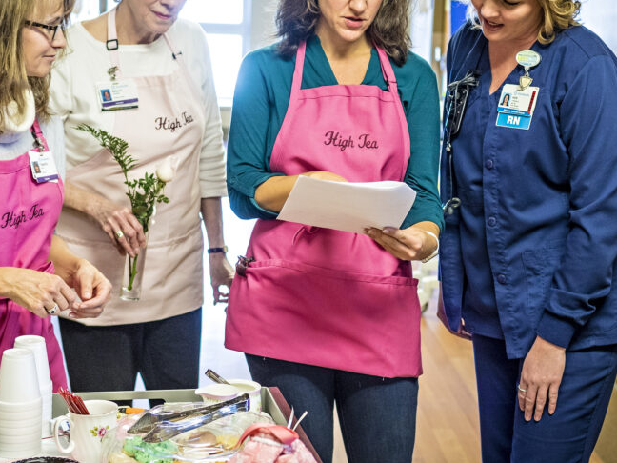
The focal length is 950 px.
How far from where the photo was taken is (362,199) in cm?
159

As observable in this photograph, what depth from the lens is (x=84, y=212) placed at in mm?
2144

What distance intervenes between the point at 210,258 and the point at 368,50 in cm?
75

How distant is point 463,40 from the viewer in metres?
2.17

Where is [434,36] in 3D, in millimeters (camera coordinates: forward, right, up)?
(9619, 1276, 1974)

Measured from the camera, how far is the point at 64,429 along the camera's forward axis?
1.58m

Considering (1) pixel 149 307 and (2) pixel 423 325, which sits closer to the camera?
(1) pixel 149 307

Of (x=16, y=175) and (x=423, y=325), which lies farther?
(x=423, y=325)

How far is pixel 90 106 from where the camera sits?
2.15 m

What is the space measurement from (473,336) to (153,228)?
2.59 ft

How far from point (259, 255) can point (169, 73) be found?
23.8 inches

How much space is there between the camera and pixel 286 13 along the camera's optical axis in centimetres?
192

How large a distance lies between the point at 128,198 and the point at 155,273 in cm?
19

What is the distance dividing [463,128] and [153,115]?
2.36ft

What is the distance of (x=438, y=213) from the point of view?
188cm

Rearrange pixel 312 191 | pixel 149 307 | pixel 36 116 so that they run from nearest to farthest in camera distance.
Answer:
pixel 312 191, pixel 36 116, pixel 149 307

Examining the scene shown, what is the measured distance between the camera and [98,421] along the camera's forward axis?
151 centimetres

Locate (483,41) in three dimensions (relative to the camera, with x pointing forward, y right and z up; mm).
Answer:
(2090, 383, 417)

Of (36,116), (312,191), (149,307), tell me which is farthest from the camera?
(149,307)

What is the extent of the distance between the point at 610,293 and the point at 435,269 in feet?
12.3

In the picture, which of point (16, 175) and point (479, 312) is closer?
point (16, 175)

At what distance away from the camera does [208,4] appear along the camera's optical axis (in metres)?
12.7

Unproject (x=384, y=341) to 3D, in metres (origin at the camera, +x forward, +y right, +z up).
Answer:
(1.87, 0.15, -0.21)
